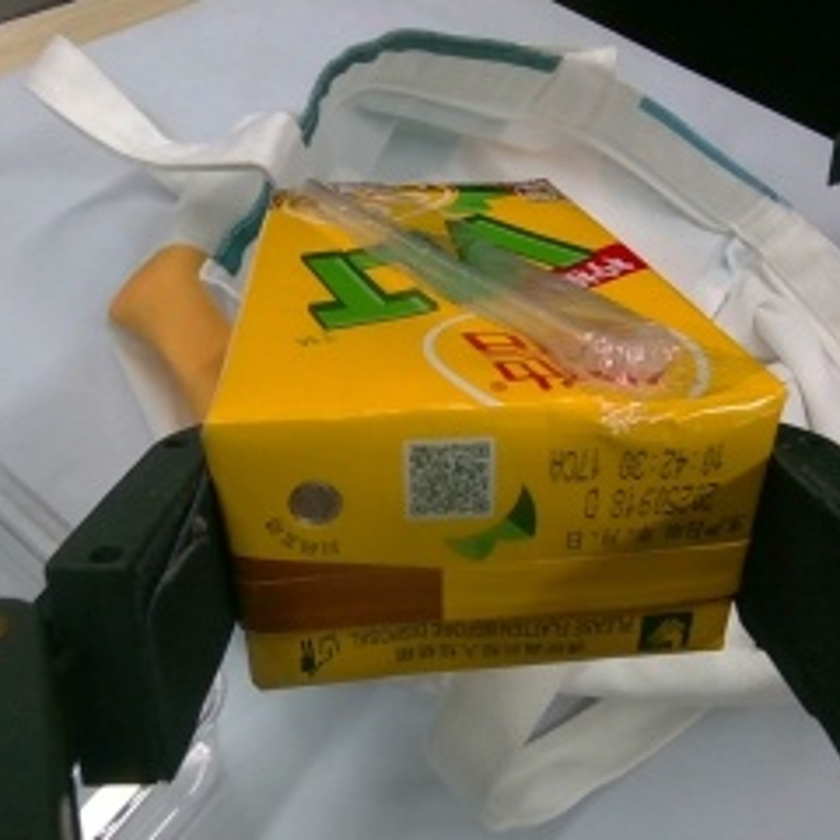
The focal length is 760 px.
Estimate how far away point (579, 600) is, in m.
0.090
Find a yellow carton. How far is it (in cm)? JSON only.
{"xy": [488, 512], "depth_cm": 8.4}
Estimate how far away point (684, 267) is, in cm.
35.2
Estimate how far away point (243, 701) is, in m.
0.230
